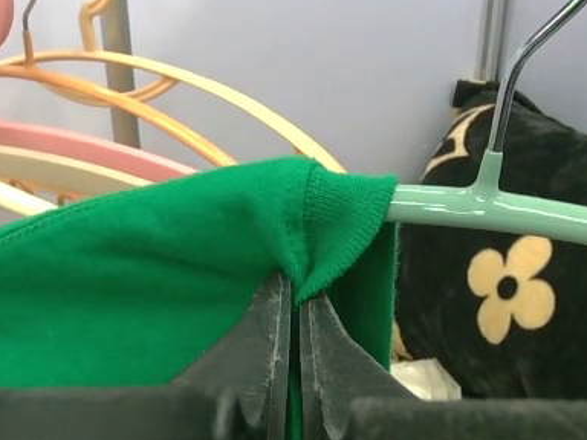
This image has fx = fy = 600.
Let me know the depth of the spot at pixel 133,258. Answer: 146 mm from the camera.
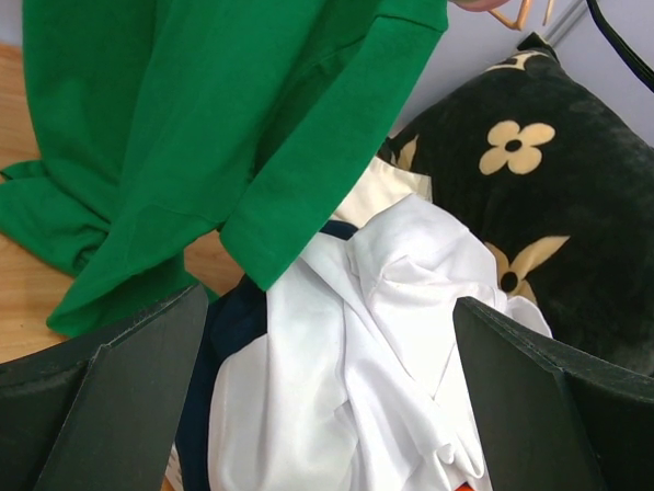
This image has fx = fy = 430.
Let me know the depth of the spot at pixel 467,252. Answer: 322 mm from the camera.
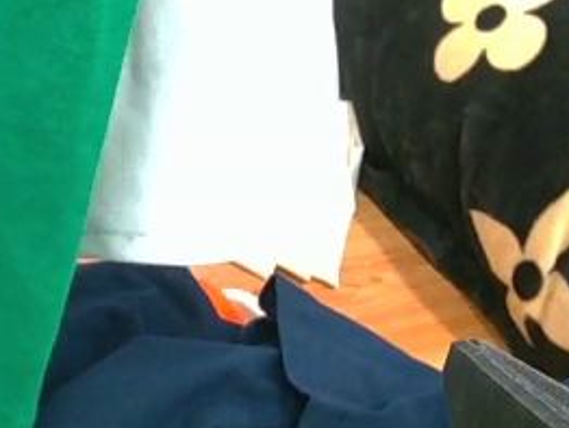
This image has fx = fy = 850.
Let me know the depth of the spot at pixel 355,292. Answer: 703 mm from the camera.
